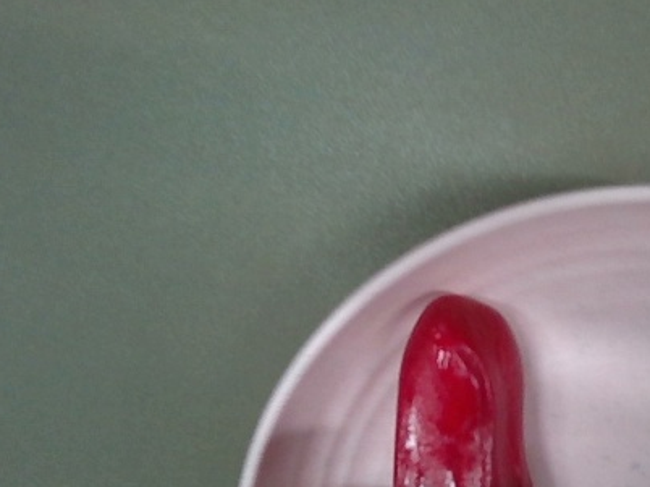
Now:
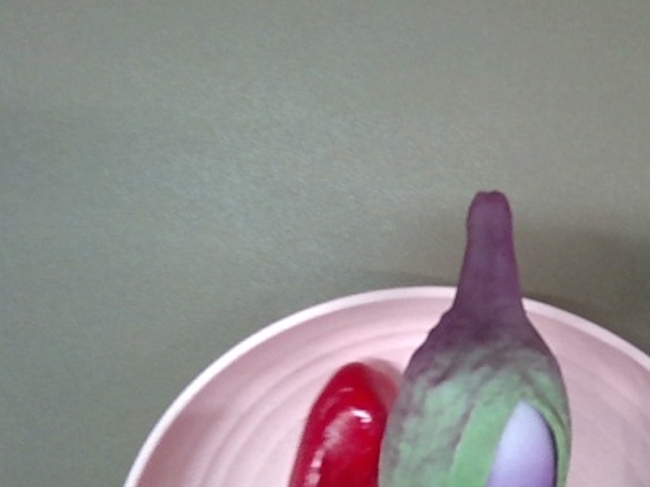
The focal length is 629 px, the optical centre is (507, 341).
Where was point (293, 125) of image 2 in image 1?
out of view
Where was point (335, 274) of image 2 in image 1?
[519, 165]
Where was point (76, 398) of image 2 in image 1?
[198, 308]
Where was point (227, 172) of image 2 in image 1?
[391, 30]
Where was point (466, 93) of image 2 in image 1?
out of view
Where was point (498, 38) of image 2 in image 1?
out of view
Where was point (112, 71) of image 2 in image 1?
out of view
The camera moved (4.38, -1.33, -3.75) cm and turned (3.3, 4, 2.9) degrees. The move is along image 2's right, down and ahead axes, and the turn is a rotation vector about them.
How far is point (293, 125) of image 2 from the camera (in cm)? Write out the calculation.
Match in image 1: out of view, so can't triangulate
Depth by eye ≈ 19.1 cm
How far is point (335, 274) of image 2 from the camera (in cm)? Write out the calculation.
Match in image 1: (519, 165)
Lens distortion: small
Without the rotation = (519, 165) rotated by (-3.3, -4, -2.9) degrees = (467, 204)
Shift in x = 467 - 335 = 132 px
Pixels from centre = 467 - 507 = -40 px
Depth = (focal length · move right - pixels from centre · move ahead) / shift = (629 · 4.38 - (-40) · (-3.75)) / 132 = (2755.02 - 150) / 132 = 2605.02 / 132 = 19.7 cm
